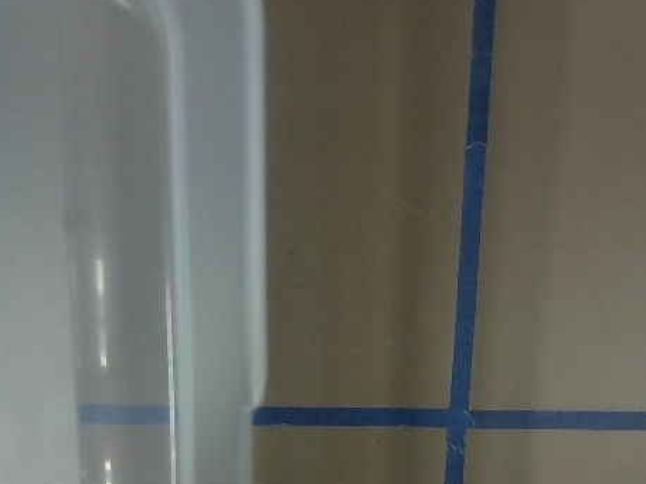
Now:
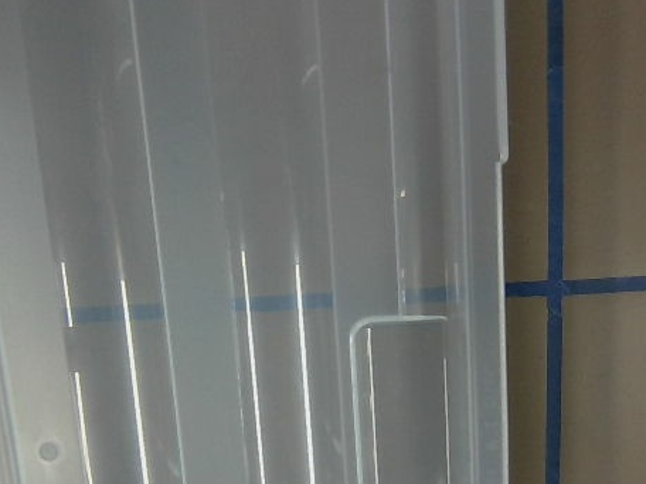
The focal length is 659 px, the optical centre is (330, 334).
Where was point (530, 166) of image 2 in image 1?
[436, 265]
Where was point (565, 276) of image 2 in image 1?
[473, 406]
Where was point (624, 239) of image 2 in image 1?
[549, 365]
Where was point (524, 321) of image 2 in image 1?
[417, 457]
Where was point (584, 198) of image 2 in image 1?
[502, 311]
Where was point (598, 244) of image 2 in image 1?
[516, 368]
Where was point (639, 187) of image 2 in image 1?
[573, 302]
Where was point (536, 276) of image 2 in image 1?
[435, 403]
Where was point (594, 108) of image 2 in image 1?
[522, 198]
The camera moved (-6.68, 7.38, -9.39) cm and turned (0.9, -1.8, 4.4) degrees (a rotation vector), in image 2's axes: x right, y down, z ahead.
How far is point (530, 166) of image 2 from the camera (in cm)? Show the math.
In image 1: (436, 265)
Lens distortion: small
Without the rotation = (436, 265) rotated by (-0.9, 1.8, -4.4) degrees = (452, 266)
Disparity in y = 266 - 166 = 100 px
Pixels from centre = 266 - 334 = -68 px
Depth = (focal length × move down - pixels from centre × move ahead) / disparity = (659 × 7.38 - (-68) × (-9.39)) / 100 = (4863.42 - 638.52) / 100 = 4224.9 / 100 = 42.2 cm
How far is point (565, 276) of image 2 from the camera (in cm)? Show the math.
In image 1: (473, 406)
Lens distortion: small
Without the rotation = (473, 406) rotated by (-0.9, 1.8, -4.4) degrees = (501, 405)
Disparity in y = 405 - 276 = 129 px
Pixels from centre = 405 - 334 = 71 px
Depth = (focal length × move down - pixels from centre × move ahead) / disparity = (659 × 7.38 - 71 × (-9.39)) / 129 = (4863.42 - (-666.69)) / 129 = 5530.11 / 129 = 42.9 cm
